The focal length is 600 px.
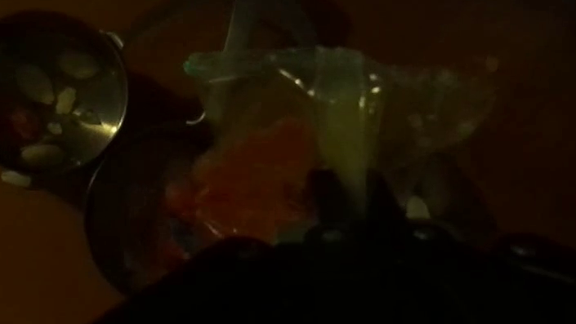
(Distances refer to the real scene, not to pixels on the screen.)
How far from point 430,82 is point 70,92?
14.3 centimetres

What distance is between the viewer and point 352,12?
0.966 feet

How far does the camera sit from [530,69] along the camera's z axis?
33.2cm

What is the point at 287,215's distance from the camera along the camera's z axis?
6.82 inches

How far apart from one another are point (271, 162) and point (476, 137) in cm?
17.3

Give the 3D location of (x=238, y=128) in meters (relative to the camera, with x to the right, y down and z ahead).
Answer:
(-0.015, -0.010, 0.180)

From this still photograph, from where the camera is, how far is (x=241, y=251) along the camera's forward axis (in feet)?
0.39

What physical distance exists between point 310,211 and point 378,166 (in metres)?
0.03

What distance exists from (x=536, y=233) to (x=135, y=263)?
0.677 ft

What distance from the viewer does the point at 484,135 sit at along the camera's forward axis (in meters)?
0.32

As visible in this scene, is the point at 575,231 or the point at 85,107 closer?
the point at 85,107

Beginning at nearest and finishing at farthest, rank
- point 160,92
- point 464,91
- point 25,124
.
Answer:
point 464,91 → point 25,124 → point 160,92

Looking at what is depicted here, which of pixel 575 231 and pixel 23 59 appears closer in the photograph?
pixel 23 59

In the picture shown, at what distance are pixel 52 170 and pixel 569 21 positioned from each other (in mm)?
286

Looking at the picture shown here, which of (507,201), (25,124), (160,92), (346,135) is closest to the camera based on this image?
(346,135)

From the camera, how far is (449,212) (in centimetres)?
28.7

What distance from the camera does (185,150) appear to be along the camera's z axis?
25.3cm

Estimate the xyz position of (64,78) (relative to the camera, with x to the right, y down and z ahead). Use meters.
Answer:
(-0.091, -0.034, 0.237)

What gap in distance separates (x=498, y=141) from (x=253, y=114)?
7.26 inches

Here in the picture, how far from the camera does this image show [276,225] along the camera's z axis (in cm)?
17.4

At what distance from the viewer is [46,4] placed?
0.790 ft

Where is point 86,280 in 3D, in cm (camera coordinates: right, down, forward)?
(-8.2, 4.8, 23.9)

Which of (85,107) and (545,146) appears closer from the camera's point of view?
(85,107)
